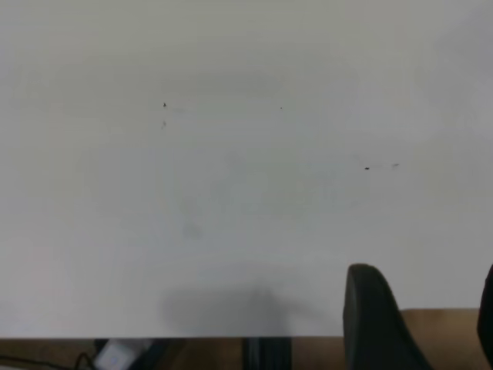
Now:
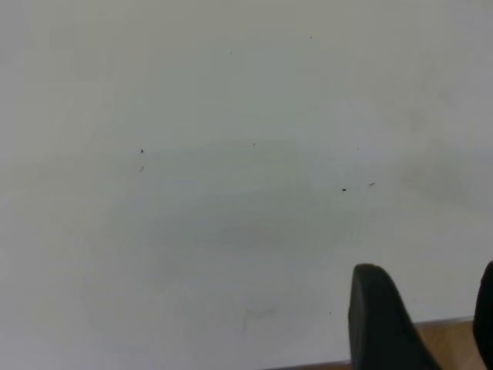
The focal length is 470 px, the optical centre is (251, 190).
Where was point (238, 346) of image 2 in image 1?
[246, 314]
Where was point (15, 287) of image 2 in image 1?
[40, 237]
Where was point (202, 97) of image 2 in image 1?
[229, 48]
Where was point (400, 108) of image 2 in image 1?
[439, 82]
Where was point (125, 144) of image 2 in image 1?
[146, 97]
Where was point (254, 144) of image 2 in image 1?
[280, 110]
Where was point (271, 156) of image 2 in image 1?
[296, 125]
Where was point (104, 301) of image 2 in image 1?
[124, 259]
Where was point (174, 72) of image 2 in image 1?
[201, 14]
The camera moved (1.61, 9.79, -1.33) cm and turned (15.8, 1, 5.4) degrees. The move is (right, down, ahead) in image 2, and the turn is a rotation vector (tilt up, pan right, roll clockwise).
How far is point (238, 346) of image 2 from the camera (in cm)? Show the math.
Same point in image 1: (246, 314)
Lens distortion: small
Corrected for the turn = (246, 314) rotated by (-15.8, -1, -5.4) degrees = (256, 468)
Parallax in y = 468 - 346 = 122 px
Pixels from centre = 468 - 190 = 278 px
Depth = (focal length * move down - pixels from centre * move ahead) / parallax = (470 * 9.79 - 278 * (-1.33)) / 122 = (4601.3 - (-369.74)) / 122 = 4971.04 / 122 = 40.7 cm
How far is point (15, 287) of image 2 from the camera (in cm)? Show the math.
Same point in image 1: (40, 237)
Lens distortion: small
Corrected for the turn = (40, 237) rotated by (-15.8, -1, -5.4) degrees = (26, 399)
Parallax in y = 399 - 287 = 112 px
Pixels from centre = 399 - 190 = 209 px
Depth = (focal length * move down - pixels from centre * move ahead) / parallax = (470 * 9.79 - 209 * (-1.33)) / 112 = (4601.3 - (-277.97)) / 112 = 4879.27 / 112 = 43.6 cm
